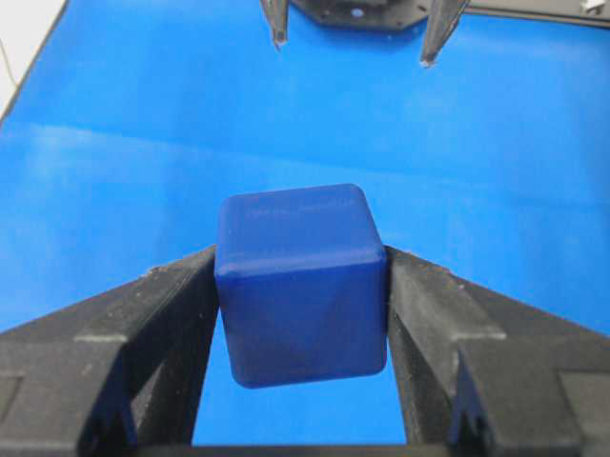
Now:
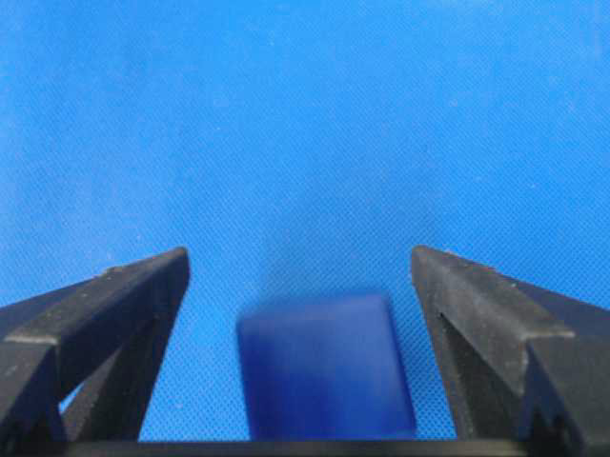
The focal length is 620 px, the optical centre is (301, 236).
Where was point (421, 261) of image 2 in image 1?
moved
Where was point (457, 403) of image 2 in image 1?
on the gripper
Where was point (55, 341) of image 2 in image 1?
on the gripper
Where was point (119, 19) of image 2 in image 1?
[210, 223]
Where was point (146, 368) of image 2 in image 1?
on the gripper
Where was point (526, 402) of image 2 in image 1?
on the gripper
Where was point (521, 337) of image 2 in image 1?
on the gripper
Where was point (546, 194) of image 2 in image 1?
hidden
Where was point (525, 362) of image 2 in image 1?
on the gripper
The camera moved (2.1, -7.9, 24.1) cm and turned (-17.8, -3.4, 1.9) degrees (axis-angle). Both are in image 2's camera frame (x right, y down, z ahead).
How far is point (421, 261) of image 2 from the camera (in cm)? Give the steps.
In image 1: it moved, so can't triangulate
Estimated depth ~ 15.6 cm
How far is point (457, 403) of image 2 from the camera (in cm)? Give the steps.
In image 1: it moves with the camera, so can't triangulate
Estimated depth ~ 13.2 cm
